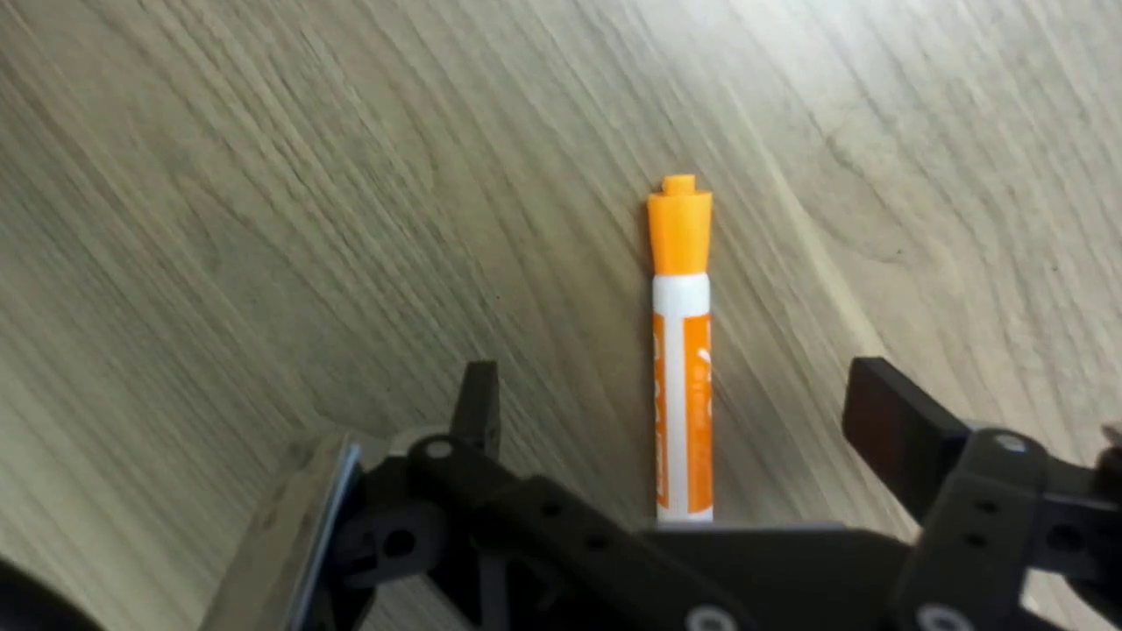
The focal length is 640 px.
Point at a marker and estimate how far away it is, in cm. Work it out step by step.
Pixel: (679, 207)
Edges: (654, 348), (709, 348)
Apparent span = 709 - 654 = 55 px
True span ≈ 1.7 cm
Distance from the camera = focal length × true span / apparent span = 640 × 1.7 / 55 = 19.8 cm
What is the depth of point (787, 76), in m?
0.185
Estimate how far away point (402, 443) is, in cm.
22.4
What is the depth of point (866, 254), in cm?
19.5
